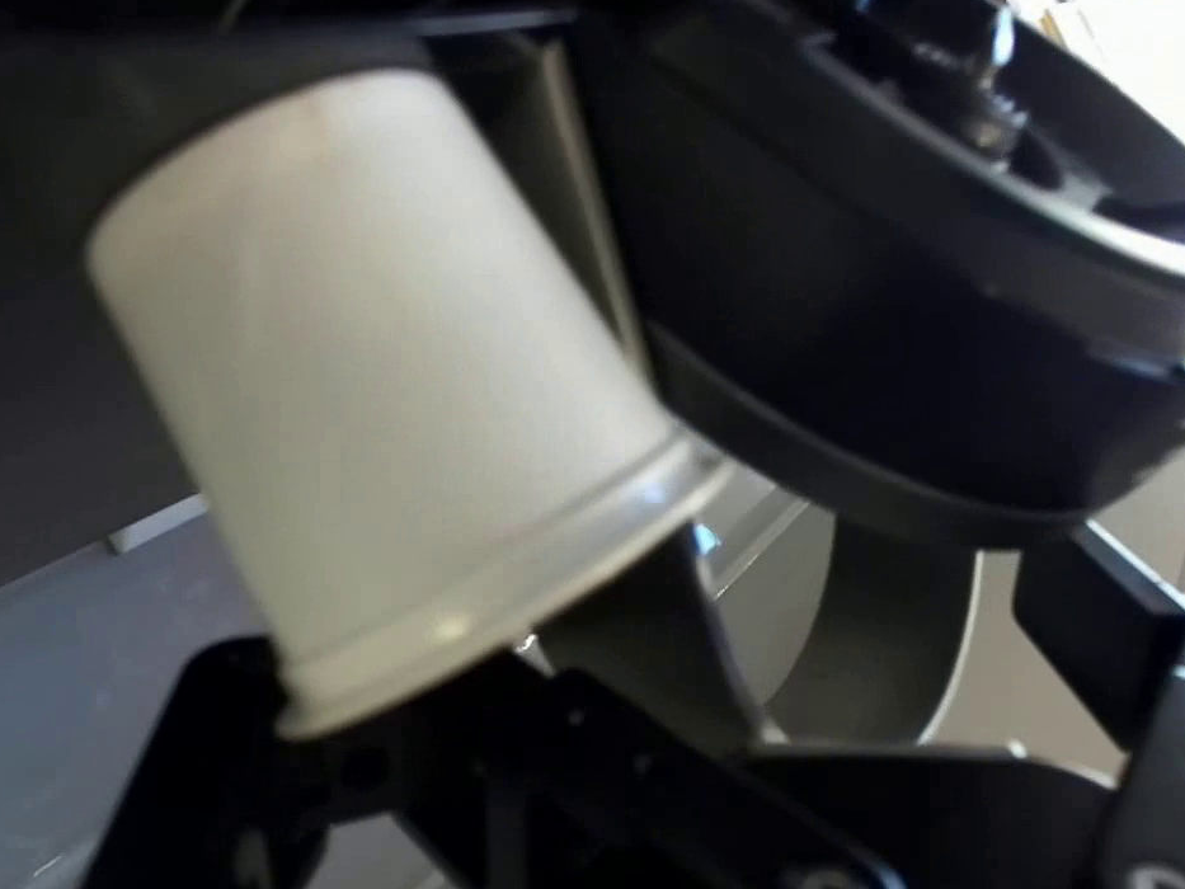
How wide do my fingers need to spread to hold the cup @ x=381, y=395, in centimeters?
3.8 cm
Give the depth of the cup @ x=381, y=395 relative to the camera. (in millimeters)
72 mm
